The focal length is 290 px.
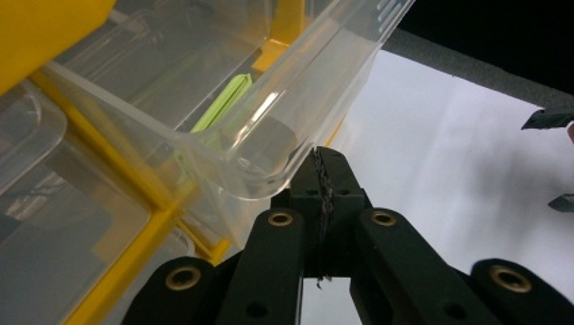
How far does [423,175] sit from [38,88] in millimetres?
391

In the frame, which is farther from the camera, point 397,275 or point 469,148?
point 469,148

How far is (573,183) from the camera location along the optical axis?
373mm

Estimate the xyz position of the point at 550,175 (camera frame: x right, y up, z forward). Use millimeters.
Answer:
(342, -16, 378)

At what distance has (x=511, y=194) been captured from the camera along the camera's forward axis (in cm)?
36.6

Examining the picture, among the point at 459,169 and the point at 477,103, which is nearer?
the point at 459,169

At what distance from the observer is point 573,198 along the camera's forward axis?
0.246 metres

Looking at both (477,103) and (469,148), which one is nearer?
(469,148)

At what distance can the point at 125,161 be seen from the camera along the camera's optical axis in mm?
95

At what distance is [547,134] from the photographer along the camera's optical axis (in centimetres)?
40.9

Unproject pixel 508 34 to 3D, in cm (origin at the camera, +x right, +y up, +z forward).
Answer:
(80.4, 46.6, 105.9)

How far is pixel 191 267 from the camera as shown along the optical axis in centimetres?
6.1

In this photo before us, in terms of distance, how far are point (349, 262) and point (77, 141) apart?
8.4 cm

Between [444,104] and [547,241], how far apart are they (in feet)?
0.698

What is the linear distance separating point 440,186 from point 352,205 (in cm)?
33.8

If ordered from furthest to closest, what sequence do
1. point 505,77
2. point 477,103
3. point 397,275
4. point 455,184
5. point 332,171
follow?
point 505,77 > point 477,103 > point 455,184 > point 332,171 > point 397,275

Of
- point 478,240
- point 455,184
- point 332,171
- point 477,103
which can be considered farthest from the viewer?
point 477,103

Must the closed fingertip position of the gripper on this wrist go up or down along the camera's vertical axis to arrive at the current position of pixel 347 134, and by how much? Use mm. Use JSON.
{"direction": "up", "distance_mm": 46}

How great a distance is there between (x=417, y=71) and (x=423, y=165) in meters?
0.174

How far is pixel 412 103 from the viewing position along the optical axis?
435 millimetres

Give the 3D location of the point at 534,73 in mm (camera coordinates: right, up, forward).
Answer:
(928, 334, 1095)

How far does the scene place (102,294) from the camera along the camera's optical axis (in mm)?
111

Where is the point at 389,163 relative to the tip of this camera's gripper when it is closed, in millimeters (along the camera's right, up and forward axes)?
(124, 7, 272)

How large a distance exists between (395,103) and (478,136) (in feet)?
0.396

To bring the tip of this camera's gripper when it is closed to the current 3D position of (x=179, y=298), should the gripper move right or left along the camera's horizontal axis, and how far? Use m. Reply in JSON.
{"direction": "left", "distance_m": 0.029}

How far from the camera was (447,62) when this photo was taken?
1.203 m

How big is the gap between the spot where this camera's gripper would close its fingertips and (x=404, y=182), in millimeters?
295
